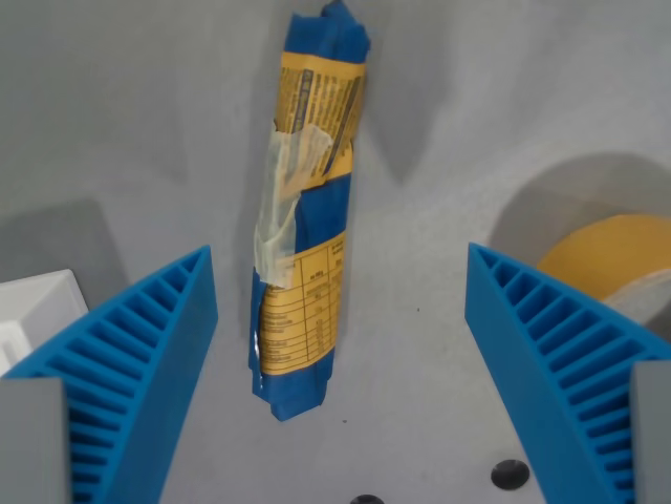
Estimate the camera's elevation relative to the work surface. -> 9.5 inches
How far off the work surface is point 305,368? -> 1.2 inches
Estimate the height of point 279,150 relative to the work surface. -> 1.4 inches
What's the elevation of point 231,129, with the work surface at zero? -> 0.0 inches
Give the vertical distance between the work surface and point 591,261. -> 1.0 inches
